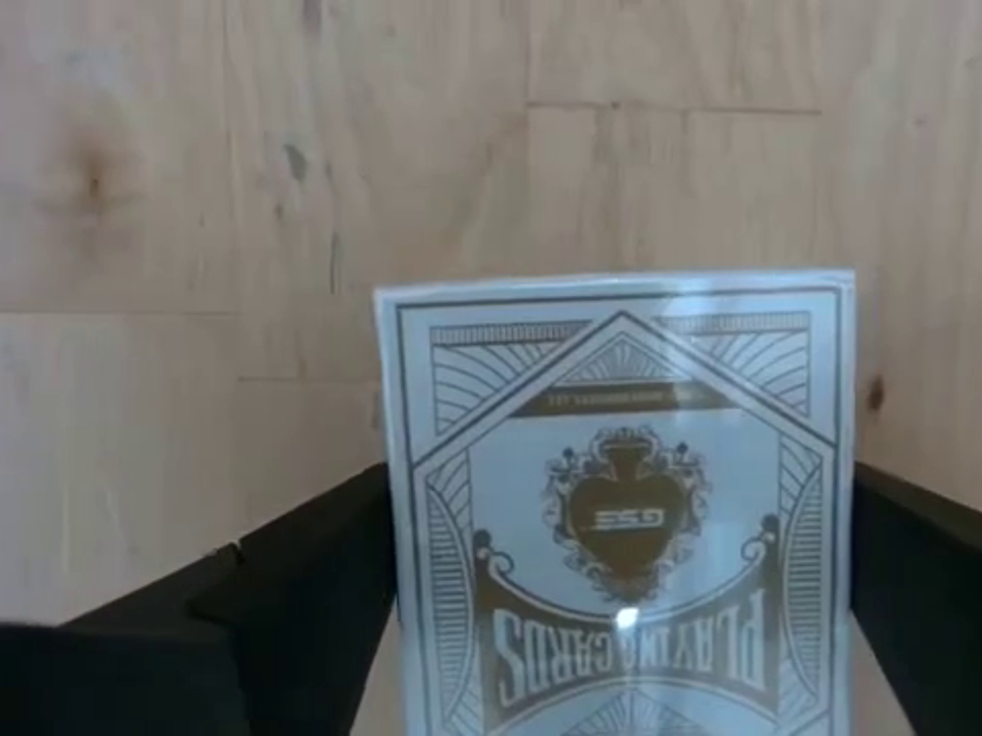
How close are the fingertips to the white card deck at column 620, row 534, distance-wise?
About 1.7 cm straight-line.
